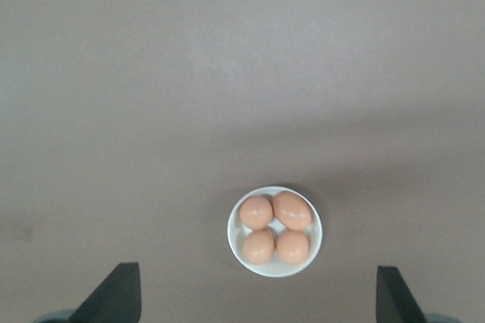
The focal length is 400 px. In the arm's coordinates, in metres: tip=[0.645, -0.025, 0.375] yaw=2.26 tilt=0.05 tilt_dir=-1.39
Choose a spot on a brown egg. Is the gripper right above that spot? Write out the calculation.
Brown egg: at (291, 209)
Spot straight below the gripper: (289, 146)
Gap right in the image ≈ 0.004 m
Gap up in the image ≈ -0.074 m
Image right, in the arm's axes = (cos(yaw), sin(yaw)) = (cos(2.26), sin(2.26)) = (-0.636, 0.772)
Image up, in the arm's axes = (-sin(yaw), cos(yaw)) = (-0.772, -0.636)
Move = gap right × image right + gap up × image up = 0.004 × (-0.636, 0.772) + (-0.074) × (-0.772, -0.636) = (0.055, 0.050) m
New position = tip + move = (0.645, -0.025) + (0.055, 0.050) = (0.700, 0.025) m
Distance to move = √(0.055² + 0.050²) = 0.074 m
Lined up (within 0.02 m)? 0.074 ≥ 0.02, so no
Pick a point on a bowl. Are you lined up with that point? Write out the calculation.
Bowl: at (276, 268)
Spot straight below the gripper: (289, 146)
Gap right in the image ≈ -0.018 m
Gap up in the image ≈ -0.154 m
Image right, in the arm's axes = (cos(yaw), sin(yaw)) = (cos(2.26), sin(2.26)) = (-0.636, 0.772)
Image up, in the arm's axes = (-sin(yaw), cos(yaw)) = (-0.772, -0.636)
Move = gap right × image right + gap up × image up = -0.018 × (-0.636, 0.772) + (-0.154) × (-0.772, -0.636) = (0.130, 0.084) m
New position = tip + move = (0.645, -0.025) + (0.130, 0.084) = (0.775, 0.059) m
Distance to move = √(0.130² + 0.084²) = 0.155 m
Lined up (within 0.02 m)? 0.155 ≥ 0.02, so no
